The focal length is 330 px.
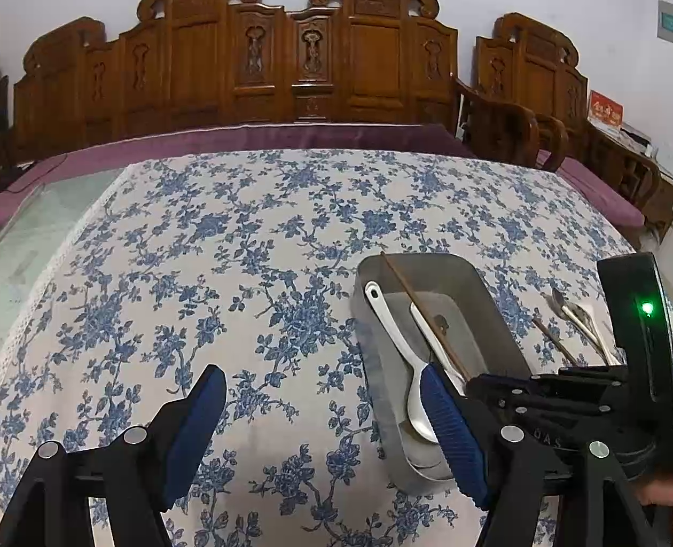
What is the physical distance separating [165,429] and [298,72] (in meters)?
1.306

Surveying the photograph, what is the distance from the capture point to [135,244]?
0.390 meters

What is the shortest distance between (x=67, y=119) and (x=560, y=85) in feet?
7.635

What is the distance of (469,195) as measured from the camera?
550 millimetres

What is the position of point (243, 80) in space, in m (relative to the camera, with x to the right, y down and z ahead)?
(-0.349, -0.749, 1.076)

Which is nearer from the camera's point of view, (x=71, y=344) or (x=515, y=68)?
(x=71, y=344)

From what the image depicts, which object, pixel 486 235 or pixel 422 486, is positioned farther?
pixel 486 235

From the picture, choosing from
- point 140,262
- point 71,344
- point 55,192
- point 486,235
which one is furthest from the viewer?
point 55,192

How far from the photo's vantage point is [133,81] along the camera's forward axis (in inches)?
39.07

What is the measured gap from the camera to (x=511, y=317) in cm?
33.5

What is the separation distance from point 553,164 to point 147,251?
1.047 metres

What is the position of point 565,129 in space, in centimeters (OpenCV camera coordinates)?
(68.7, -43.4, 73.8)

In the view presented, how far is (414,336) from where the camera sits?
12.01 inches

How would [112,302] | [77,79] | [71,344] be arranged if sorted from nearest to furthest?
[71,344], [112,302], [77,79]

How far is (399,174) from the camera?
58.0 centimetres

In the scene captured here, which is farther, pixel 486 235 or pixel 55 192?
pixel 55 192

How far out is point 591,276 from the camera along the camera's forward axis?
40.4 cm

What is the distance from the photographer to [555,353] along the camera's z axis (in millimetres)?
297

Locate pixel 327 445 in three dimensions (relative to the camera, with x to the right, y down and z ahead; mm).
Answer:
(-6, 130, 225)

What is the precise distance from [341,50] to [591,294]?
118.1cm

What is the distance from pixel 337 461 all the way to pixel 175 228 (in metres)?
0.368

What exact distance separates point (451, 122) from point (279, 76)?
2.339 feet

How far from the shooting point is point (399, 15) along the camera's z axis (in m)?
1.002
